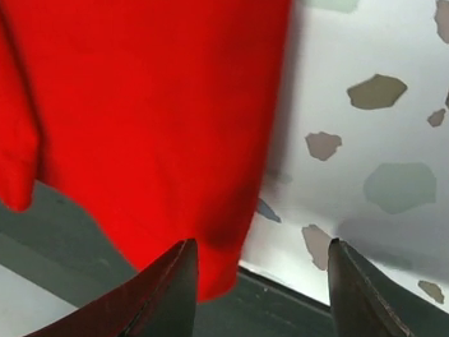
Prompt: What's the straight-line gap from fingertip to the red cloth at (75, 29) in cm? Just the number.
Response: 8.0

